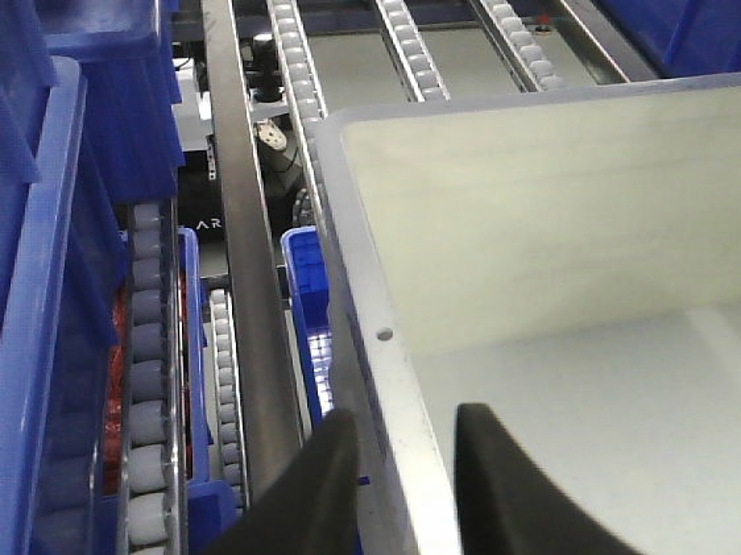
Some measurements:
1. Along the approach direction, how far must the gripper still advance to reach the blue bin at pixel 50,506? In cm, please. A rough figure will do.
Roughly 18 cm.
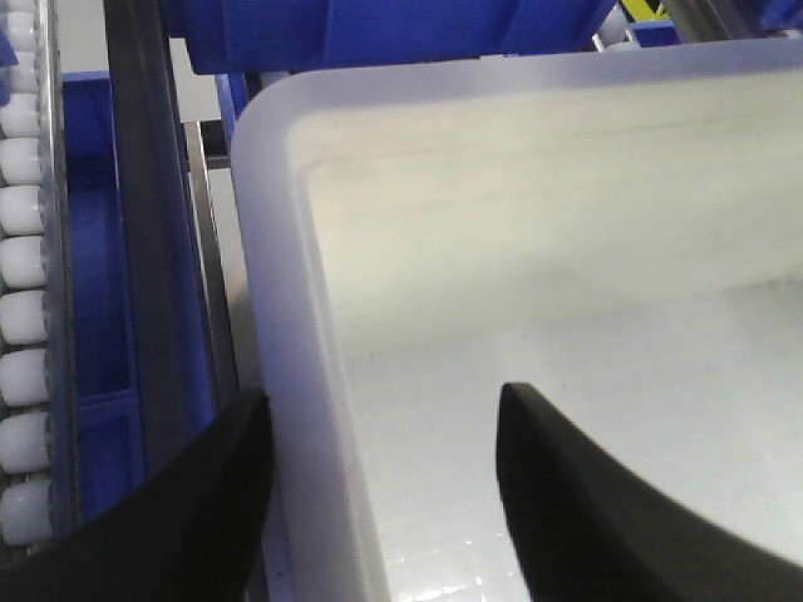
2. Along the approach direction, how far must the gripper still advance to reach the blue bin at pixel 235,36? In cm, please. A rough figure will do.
Roughly 35 cm.
